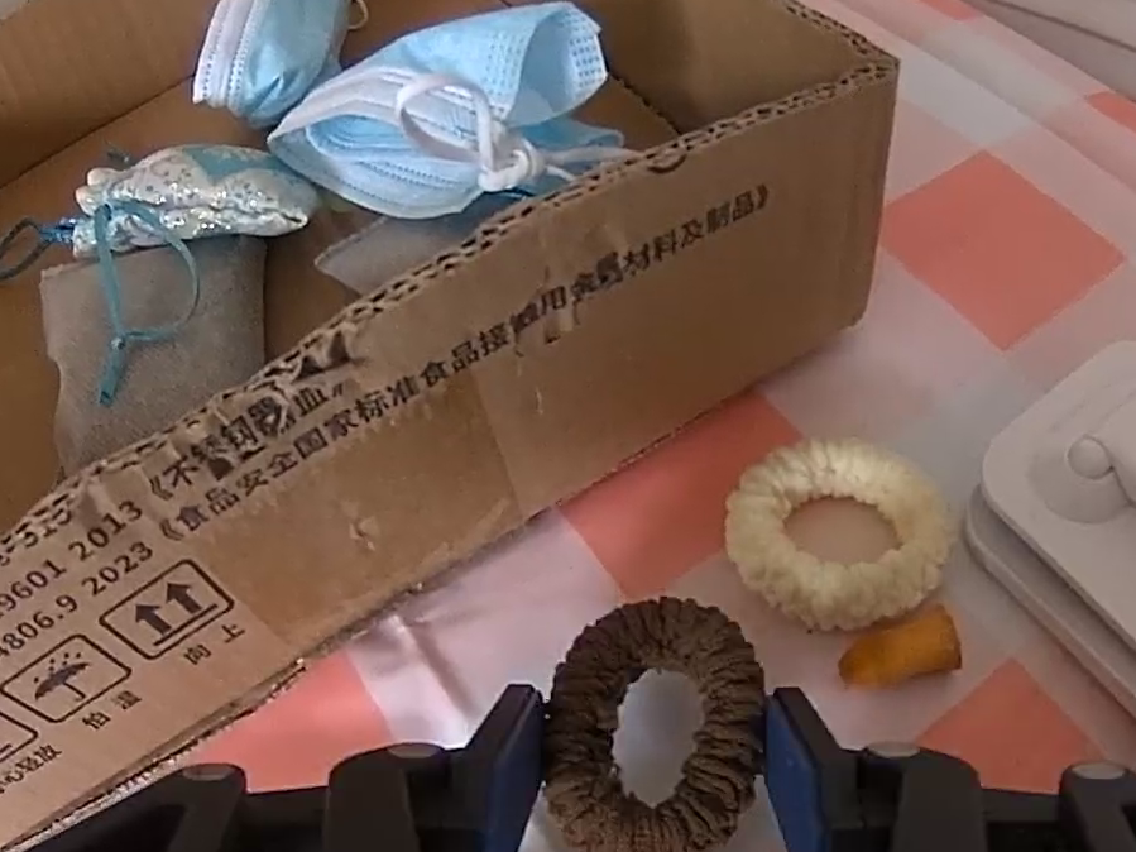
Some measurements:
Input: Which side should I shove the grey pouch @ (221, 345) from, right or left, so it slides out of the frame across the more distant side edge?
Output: left
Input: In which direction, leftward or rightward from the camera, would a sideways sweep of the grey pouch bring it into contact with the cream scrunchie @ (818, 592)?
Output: rightward
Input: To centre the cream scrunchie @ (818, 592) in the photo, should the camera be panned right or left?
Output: right
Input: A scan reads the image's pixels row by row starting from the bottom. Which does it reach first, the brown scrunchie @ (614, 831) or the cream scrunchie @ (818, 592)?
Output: the brown scrunchie
